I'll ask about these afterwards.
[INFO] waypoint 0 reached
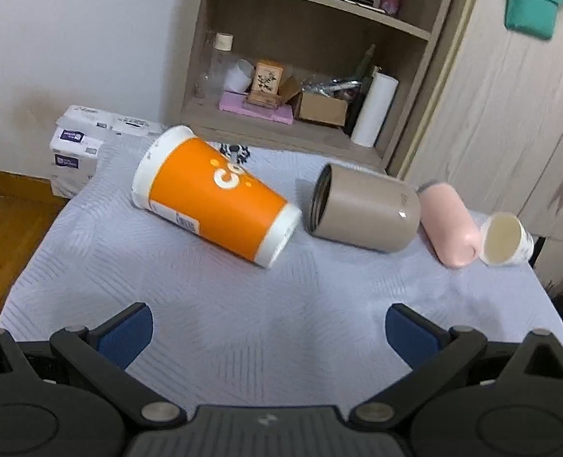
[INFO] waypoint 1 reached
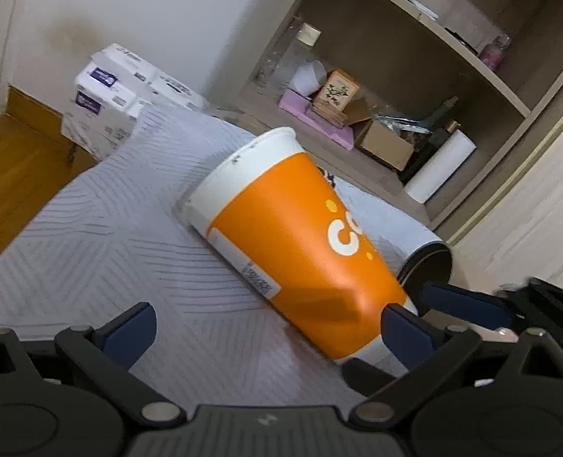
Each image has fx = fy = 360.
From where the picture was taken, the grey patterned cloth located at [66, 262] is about 16.6 cm away.
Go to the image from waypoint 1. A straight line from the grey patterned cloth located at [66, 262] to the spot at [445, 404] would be 18.0 cm long.
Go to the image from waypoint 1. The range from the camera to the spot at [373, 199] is 36.7 cm.
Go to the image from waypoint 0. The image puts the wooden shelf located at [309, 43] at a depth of 89.6 cm.
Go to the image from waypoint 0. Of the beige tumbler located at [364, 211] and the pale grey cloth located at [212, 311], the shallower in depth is the pale grey cloth.
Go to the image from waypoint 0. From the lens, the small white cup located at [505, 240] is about 41.8 cm away.
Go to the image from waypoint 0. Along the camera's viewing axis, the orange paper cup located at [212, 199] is 29.8 cm out.
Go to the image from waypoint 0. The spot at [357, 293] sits 33.4 cm from the camera.
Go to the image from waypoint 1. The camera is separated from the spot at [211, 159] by 29.5 cm.
